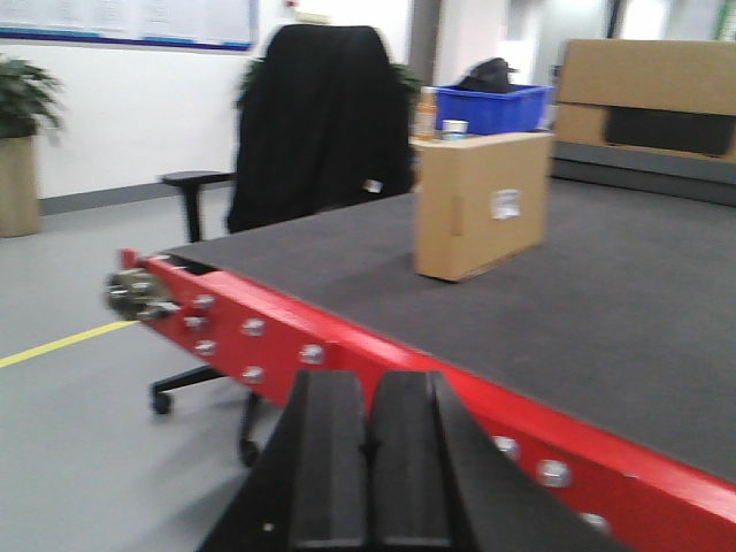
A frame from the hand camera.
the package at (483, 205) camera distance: 2.1 feet.
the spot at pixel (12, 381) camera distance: 5.9 feet.
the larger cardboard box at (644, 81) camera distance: 4.1 feet.
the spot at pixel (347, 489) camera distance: 0.3 feet.
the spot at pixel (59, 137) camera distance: 11.0 feet.
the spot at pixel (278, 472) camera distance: 0.3 feet.
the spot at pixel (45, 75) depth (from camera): 10.2 feet.
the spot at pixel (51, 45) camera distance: 10.5 feet.
